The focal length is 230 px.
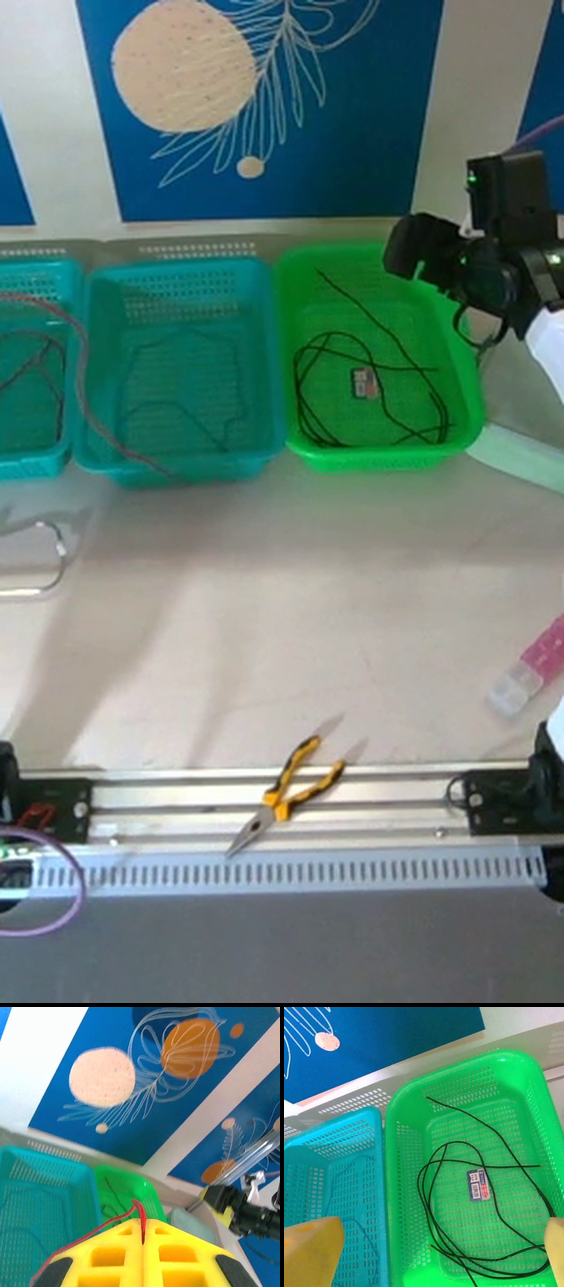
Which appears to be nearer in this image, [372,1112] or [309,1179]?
[372,1112]

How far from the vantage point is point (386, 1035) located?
351 mm

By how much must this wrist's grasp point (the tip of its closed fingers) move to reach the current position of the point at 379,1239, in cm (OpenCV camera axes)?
(-7.2, 9.8, 23.8)

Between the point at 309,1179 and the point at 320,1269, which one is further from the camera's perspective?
the point at 309,1179

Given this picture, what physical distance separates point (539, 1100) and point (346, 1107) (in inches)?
15.71

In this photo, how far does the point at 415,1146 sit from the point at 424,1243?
172 millimetres

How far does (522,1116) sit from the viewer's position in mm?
392

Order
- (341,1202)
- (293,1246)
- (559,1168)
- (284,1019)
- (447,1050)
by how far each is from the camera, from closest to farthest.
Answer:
(293,1246)
(559,1168)
(284,1019)
(447,1050)
(341,1202)

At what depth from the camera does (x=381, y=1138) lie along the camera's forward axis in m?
0.392

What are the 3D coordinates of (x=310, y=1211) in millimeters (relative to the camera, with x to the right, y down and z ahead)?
(-244, 137, 508)

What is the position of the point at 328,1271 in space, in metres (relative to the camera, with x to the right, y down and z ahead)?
(-0.035, 0.046, 0.087)

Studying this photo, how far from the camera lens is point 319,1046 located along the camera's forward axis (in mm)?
367

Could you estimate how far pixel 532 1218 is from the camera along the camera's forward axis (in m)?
0.339

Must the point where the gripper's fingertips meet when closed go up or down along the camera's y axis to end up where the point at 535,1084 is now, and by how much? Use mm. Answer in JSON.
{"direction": "up", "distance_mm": 123}

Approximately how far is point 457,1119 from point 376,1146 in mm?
167

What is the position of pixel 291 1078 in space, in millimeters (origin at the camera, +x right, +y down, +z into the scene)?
(-239, -125, 431)

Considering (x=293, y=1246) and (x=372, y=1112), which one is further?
(x=372, y=1112)

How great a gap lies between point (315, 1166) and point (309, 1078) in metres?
0.208

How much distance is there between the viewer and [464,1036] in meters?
0.357

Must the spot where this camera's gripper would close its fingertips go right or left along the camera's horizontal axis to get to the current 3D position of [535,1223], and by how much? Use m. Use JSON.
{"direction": "right", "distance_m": 0.161}

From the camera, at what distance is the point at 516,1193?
1.186 feet

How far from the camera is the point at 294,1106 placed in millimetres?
511

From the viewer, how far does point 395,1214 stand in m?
0.352

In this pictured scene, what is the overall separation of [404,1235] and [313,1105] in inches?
13.59

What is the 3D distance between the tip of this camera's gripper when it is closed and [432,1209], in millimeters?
333

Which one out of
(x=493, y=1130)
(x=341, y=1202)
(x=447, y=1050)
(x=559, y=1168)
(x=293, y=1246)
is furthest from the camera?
(x=341, y=1202)

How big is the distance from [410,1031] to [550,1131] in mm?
247
